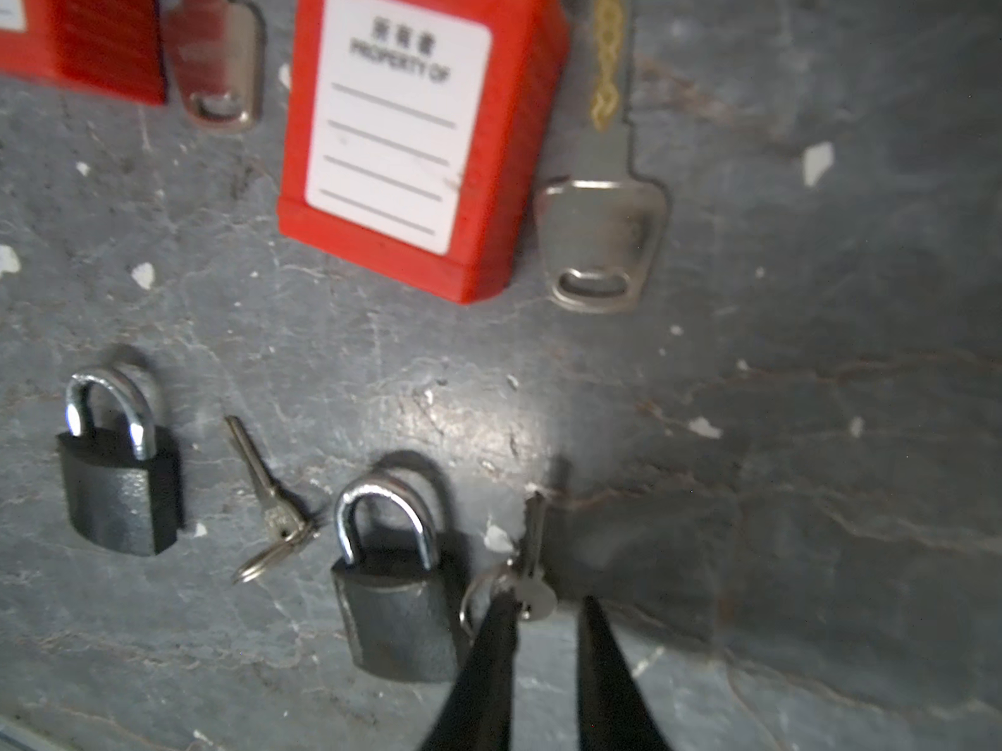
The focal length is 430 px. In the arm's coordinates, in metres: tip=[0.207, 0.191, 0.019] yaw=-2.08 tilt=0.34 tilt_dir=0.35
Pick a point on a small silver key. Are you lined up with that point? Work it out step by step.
Small silver key: at (532, 550)
Going straight down, the gripper lands at: (550, 585)
Offset right in the image ≈ -0.004 m
Offset up in the image ≈ 0.009 m
Image right, in the arm's axes = (cos(yaw), sin(yaw)) = (cos(-2.08), sin(-2.08)) = (-0.487, -0.873)
Image up, in the arm's axes = (-sin(yaw), cos(yaw)) = (0.873, -0.487)
Move = offset right × image right + offset up × image up = -0.004 × (-0.487, -0.873) + 0.009 × (0.873, -0.487) = (0.010, -0.001) m
New position = tip + move = (0.207, 0.191) + (0.010, -0.001) = (0.217, 0.190) m
Distance to move = √(0.010² + (-0.001)²) = 0.010 m
Lined up (within 0.02 m)? 0.010 < 0.02, so yes
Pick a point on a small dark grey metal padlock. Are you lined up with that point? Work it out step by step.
Small dark grey metal padlock: at (396, 617)
Going straight down, the gripper lands at: (550, 585)
Offset right in the image ≈ -0.036 m
Offset up in the image ≈ -0.007 m
Image right, in the arm's axes = (cos(yaw), sin(yaw)) = (cos(-2.08), sin(-2.08)) = (-0.487, -0.873)
Image up, in the arm's axes = (-sin(yaw), cos(yaw)) = (0.873, -0.487)
Move = offset right × image right + offset up × image up = -0.036 × (-0.487, -0.873) + (-0.007) × (0.873, -0.487) = (0.011, 0.035) m
New position = tip + move = (0.207, 0.191) + (0.011, 0.035) = (0.218, 0.226) m
Distance to move = √(0.011² + 0.035²) = 0.037 m
Lined up (within 0.02 m)? 0.037 ≥ 0.02, so no
